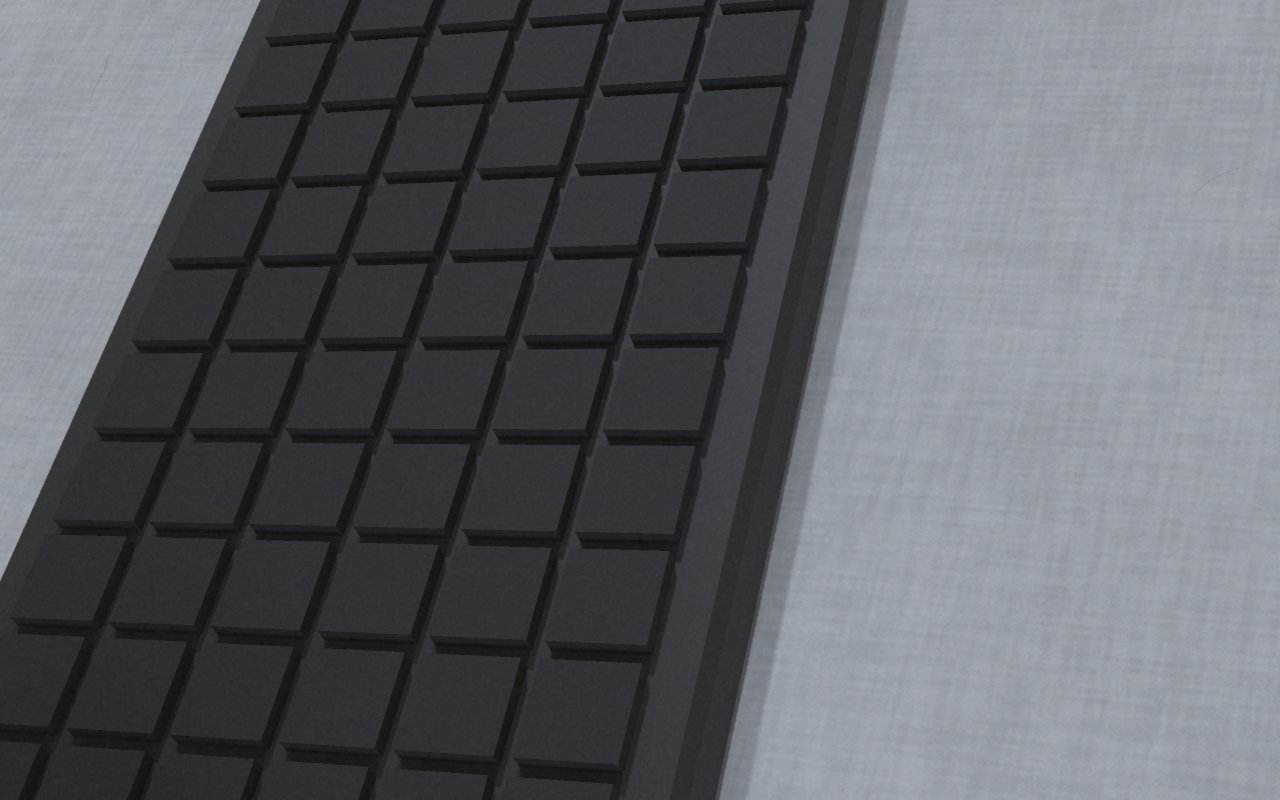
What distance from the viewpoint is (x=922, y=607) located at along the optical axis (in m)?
0.311

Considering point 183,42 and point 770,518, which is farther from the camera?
point 183,42

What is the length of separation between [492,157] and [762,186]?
52mm

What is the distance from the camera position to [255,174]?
0.390 metres

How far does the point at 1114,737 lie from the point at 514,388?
0.361 feet

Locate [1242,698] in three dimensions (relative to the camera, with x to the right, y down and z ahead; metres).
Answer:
(0.083, 0.041, 0.287)

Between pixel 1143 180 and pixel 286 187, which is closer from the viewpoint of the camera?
pixel 1143 180

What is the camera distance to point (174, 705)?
32.3 cm

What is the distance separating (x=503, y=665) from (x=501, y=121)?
0.377ft

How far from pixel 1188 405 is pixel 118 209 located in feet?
0.719

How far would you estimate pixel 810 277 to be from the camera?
345 mm

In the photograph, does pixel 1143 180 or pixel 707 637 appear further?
pixel 1143 180

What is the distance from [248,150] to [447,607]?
4.72 inches

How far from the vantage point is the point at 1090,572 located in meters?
0.306

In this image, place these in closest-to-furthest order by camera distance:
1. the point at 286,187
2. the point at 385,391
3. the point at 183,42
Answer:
the point at 385,391 < the point at 286,187 < the point at 183,42

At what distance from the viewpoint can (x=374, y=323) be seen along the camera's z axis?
1.170ft

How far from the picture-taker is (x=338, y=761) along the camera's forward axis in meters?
0.308

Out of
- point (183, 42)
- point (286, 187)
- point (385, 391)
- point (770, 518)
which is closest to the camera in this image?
point (770, 518)

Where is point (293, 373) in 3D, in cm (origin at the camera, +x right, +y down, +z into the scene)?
(-5.9, -0.5, 35.6)

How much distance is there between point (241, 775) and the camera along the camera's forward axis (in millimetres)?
308

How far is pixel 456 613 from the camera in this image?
1.030 feet

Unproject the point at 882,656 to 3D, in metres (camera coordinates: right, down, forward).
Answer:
(0.036, 0.038, 0.308)

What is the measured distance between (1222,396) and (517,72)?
14.3cm
